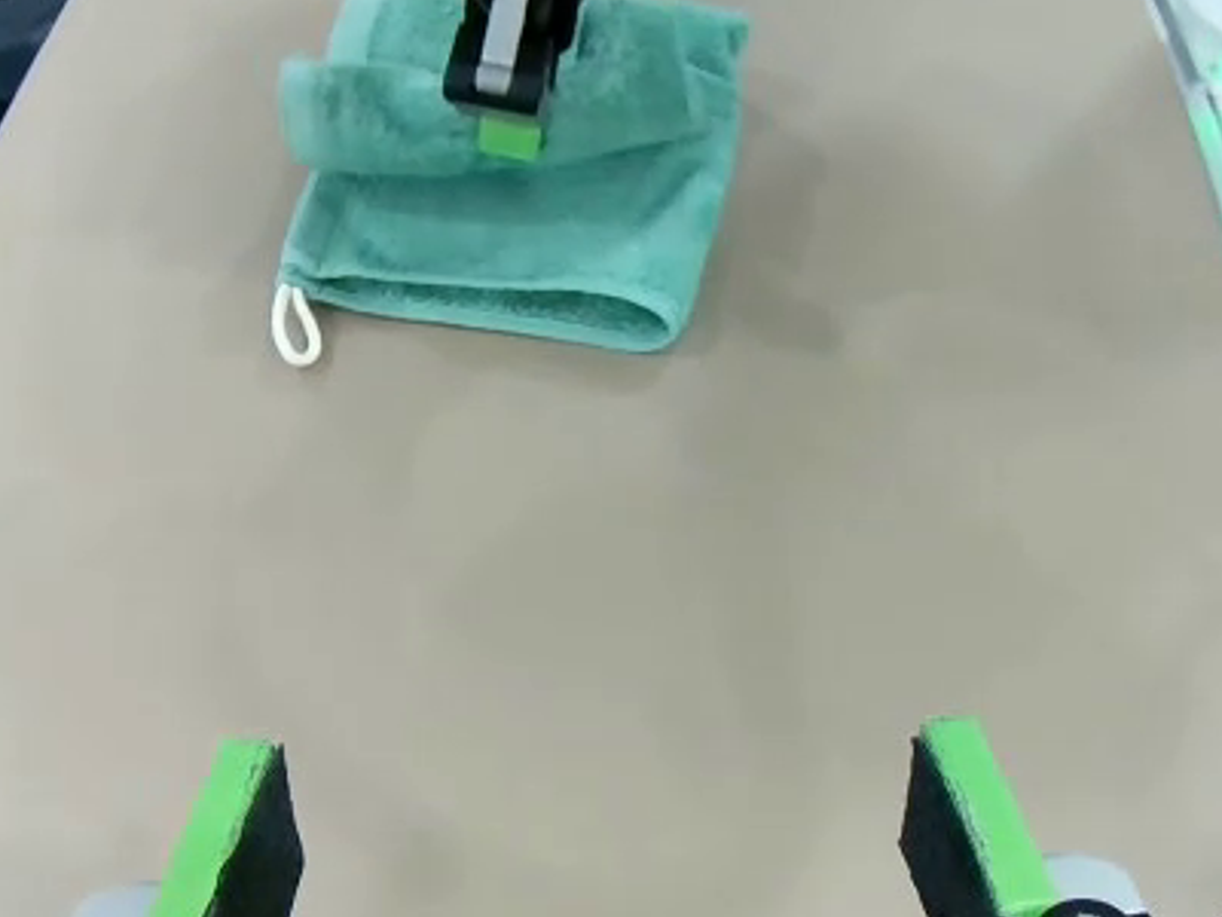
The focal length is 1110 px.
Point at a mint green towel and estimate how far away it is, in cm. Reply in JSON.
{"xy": [578, 243], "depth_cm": 42.5}
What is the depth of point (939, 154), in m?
0.47
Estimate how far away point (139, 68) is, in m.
0.50
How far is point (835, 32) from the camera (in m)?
0.51
